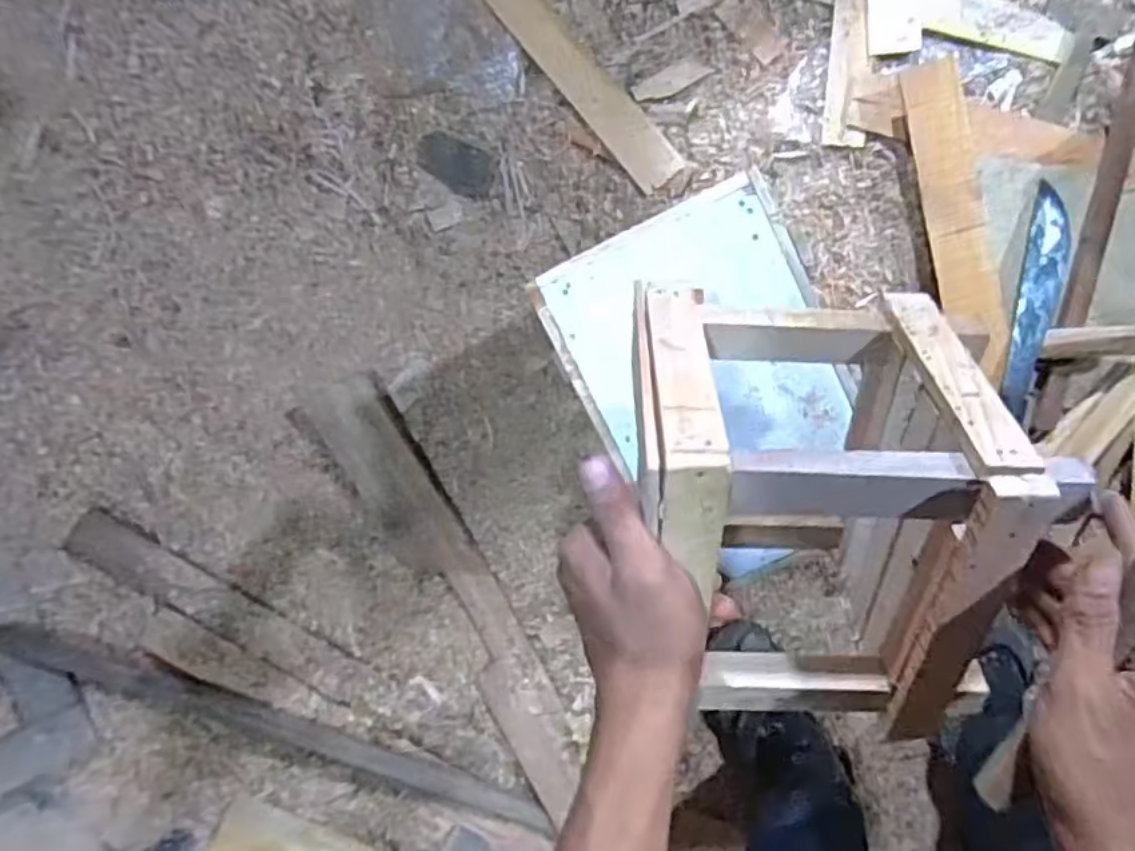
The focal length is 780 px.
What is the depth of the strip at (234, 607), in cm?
92.3
